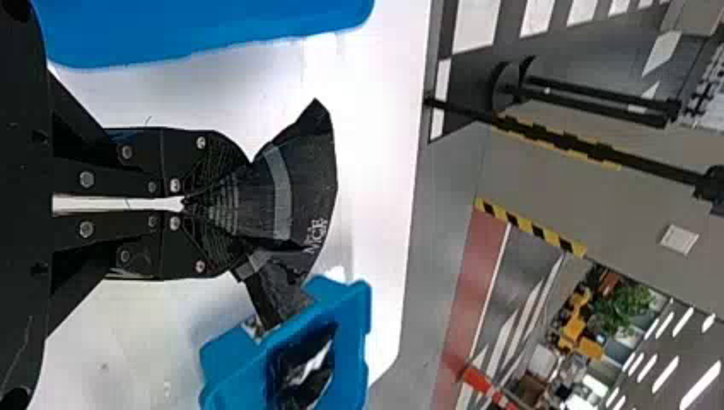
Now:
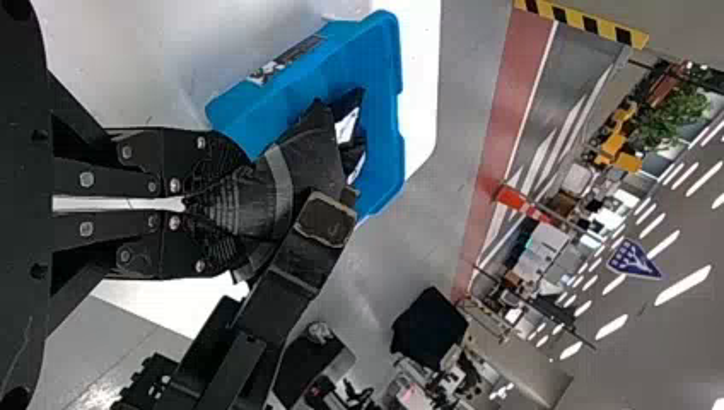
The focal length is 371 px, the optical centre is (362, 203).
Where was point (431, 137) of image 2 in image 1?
[395, 348]
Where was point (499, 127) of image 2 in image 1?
[464, 304]
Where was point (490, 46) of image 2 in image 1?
[455, 236]
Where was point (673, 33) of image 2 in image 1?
[605, 248]
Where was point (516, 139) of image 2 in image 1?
[481, 317]
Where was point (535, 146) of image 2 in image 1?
[499, 323]
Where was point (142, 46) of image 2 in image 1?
[167, 310]
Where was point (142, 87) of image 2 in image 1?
[155, 339]
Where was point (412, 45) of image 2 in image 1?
[383, 281]
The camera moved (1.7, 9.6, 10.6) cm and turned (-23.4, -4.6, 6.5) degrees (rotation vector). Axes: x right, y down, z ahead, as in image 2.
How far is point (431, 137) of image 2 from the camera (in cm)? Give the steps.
Same point in image 1: (395, 348)
Lens distortion: small
Without the rotation = (395, 348) rotated by (23.4, 4.6, -6.5) degrees = (429, 185)
Disparity in y = 185 − 137 = 48 px
Pixels from centre = 185 − 203 = -18 px
Depth = (focal length × move down − pixels from centre × move ahead) / disparity = (371 × 9.6 − (-18) × 10.6) / 48 = (3561.6 − (-190.8)) / 48 = 3752.4 / 48 = 78.2 cm
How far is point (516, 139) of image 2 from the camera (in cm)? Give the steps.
Same point in image 1: (481, 317)
Lens distortion: small
Without the rotation = (481, 317) rotated by (23.4, 4.6, -6.5) degrees = (514, 147)
Disparity in y = 147 − 139 = 8 px, too small to triangulate
Depth ≈ 404.2 cm
